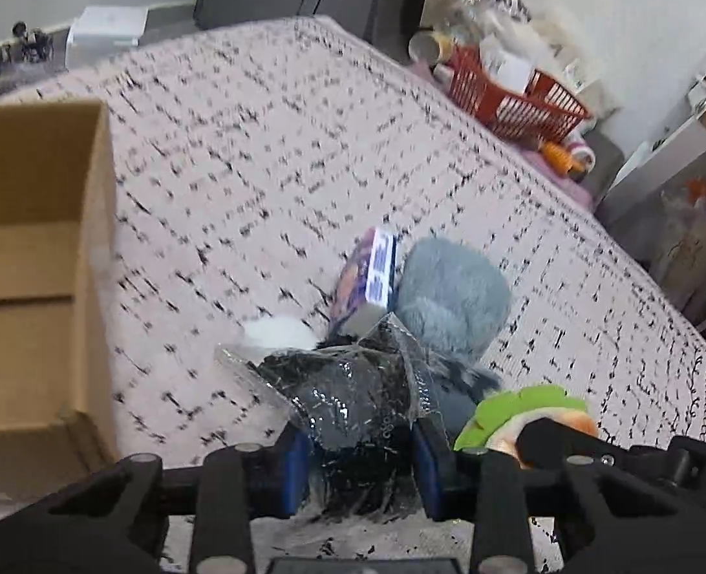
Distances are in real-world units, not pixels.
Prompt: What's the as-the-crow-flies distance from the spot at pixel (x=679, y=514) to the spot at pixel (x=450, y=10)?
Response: Approx. 800 mm.

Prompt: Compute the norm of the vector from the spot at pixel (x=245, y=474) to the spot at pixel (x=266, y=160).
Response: Approx. 341 mm.

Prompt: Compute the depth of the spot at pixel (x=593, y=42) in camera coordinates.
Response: Approx. 832 mm.

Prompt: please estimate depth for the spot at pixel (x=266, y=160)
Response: Approx. 396 mm.

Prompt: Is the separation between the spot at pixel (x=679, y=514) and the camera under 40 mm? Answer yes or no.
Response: No.

